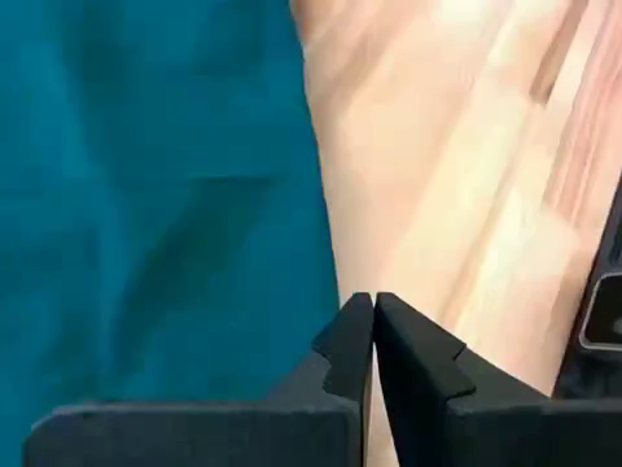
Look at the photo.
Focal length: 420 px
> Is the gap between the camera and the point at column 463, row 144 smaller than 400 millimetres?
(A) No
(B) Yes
B
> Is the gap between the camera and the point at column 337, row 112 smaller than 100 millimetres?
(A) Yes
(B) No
B
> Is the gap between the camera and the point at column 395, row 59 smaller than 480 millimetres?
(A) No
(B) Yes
B
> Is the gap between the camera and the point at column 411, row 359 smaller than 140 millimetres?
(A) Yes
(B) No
A
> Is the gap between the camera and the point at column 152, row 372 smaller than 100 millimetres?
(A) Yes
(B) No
B
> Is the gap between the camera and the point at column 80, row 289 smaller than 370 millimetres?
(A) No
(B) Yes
B
